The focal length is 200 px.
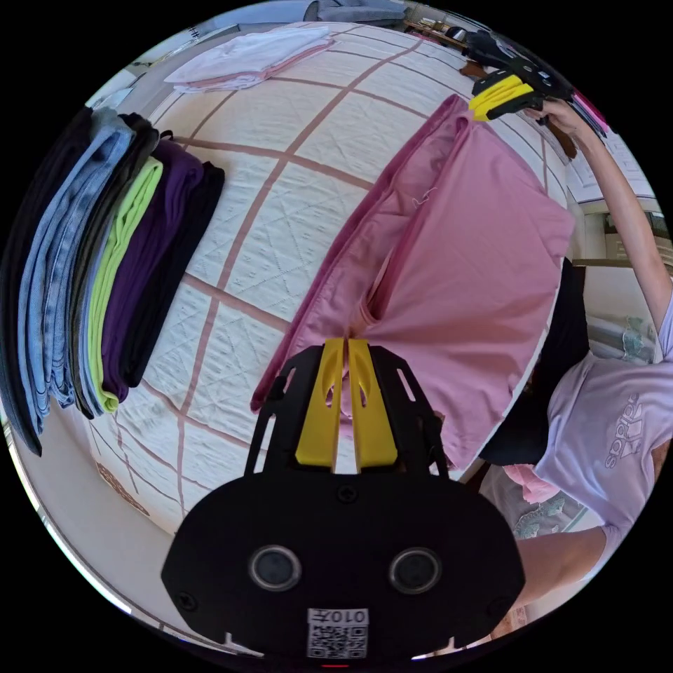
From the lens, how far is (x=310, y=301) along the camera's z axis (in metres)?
0.200
